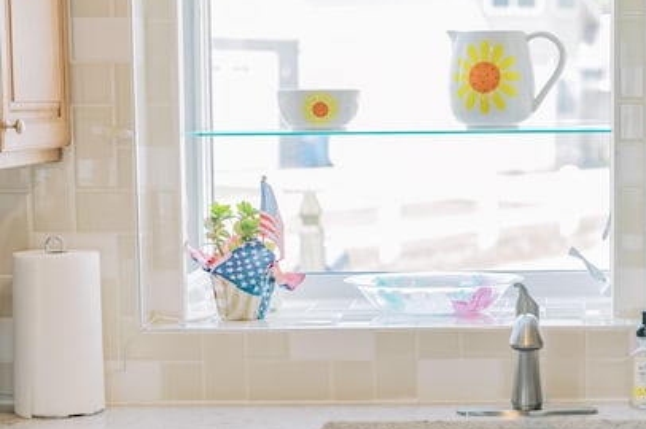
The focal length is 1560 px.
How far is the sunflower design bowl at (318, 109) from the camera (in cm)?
295.7
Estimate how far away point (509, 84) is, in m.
2.908
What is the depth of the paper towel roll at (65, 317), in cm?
269.9
